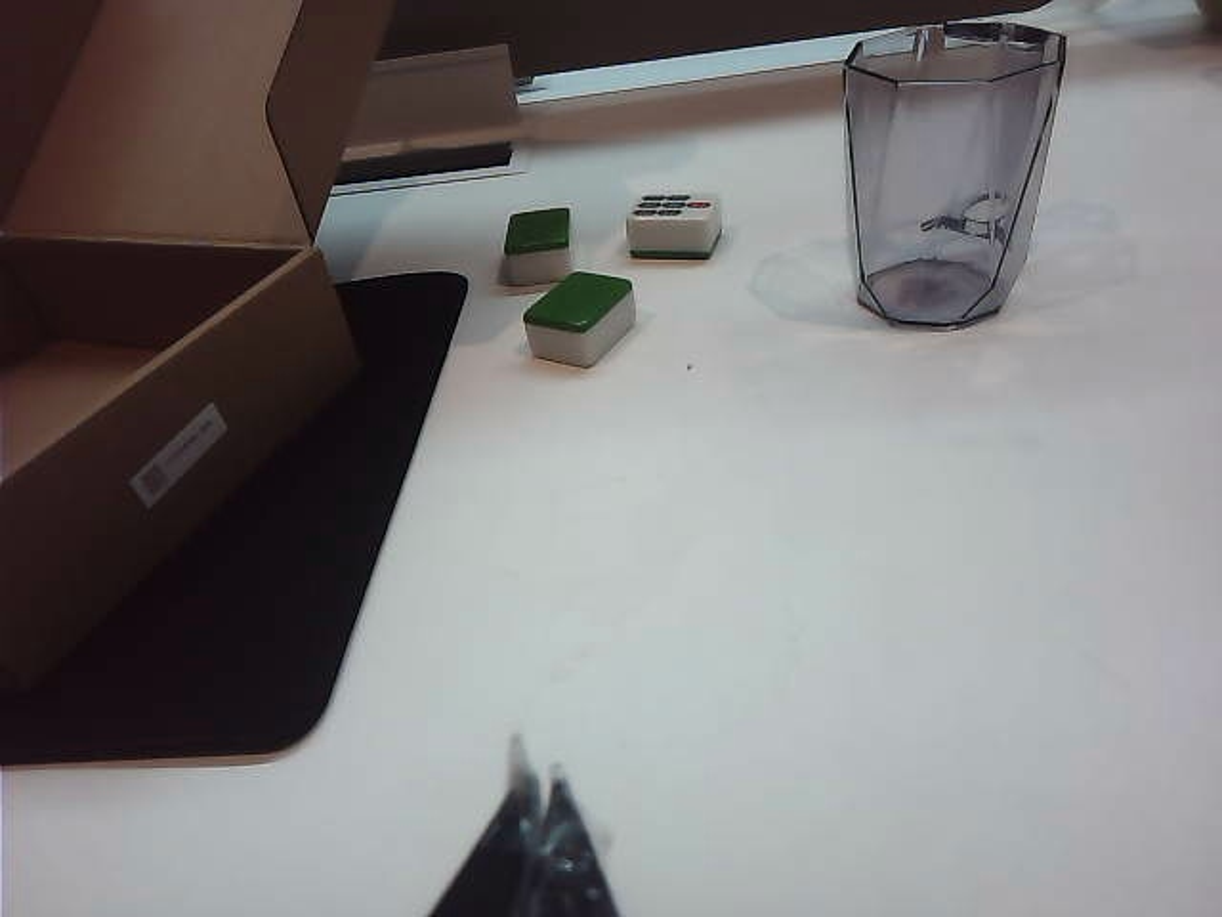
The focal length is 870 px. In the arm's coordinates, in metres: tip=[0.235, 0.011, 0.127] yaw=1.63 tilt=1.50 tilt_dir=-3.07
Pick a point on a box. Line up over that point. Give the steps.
Box: pixel (174, 402)
Spot straight below the gripper: below the image
Gap right in the image: about -0.154 m
Gap up in the image: about 0.189 m
Image right, in the arm's axes = (cos(yaw), sin(yaw)) = (cos(1.63), sin(1.63)) = (-0.059, 0.998)
Image up, in the arm's axes = (-sin(yaw), cos(yaw)) = (-0.998, -0.059)
Move = gap right * image right + gap up * image up = -0.154 * (-0.059, 0.998) + 0.189 * (-0.998, -0.059) = (-0.180, -0.165) m
Goal = tip + move = (0.235, 0.011) + (-0.180, -0.165) = (0.055, -0.154) m
Distance to move = sqrt((-0.180)^2 + (-0.165)^2) = 0.244 m
Lined up to begin with (within 0.02 m)? 0.244 >= 0.02, so no
